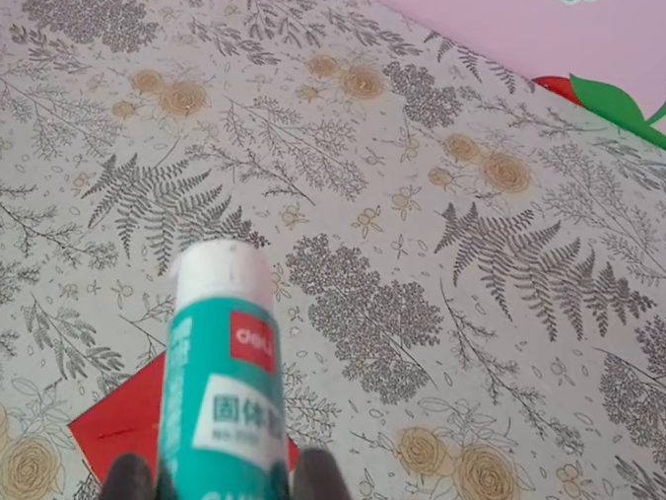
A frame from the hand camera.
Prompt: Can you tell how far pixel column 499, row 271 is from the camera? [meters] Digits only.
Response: 0.534

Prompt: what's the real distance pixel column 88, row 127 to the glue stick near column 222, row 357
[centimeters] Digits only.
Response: 50.5

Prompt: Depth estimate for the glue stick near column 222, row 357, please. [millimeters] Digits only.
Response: 98

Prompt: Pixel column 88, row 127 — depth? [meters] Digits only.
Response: 0.548

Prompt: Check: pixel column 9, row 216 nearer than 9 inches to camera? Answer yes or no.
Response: no

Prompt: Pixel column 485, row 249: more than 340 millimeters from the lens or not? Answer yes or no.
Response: yes

